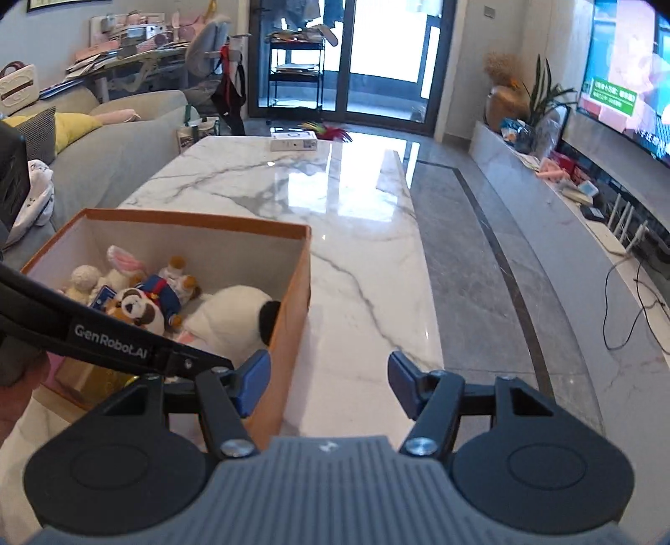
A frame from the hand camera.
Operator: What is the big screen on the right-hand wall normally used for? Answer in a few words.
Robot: Watching shows or videos
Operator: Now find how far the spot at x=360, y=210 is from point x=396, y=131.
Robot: 2.34 meters
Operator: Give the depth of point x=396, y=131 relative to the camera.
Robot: 2.50 meters
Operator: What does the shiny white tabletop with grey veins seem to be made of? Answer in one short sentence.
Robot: It seems to be made of marble or a marble-look stone.
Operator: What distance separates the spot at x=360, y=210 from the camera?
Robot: 0.56 meters
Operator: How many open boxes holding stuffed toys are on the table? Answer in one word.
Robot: One
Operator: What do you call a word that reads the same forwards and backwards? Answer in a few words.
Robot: A palindrome
